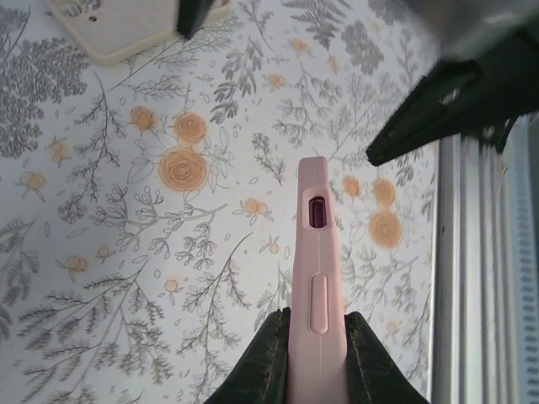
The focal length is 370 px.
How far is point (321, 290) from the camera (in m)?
0.087
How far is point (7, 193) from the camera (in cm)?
25.5
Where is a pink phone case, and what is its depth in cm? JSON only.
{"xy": [317, 386], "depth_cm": 6.4}
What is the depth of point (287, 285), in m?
0.316
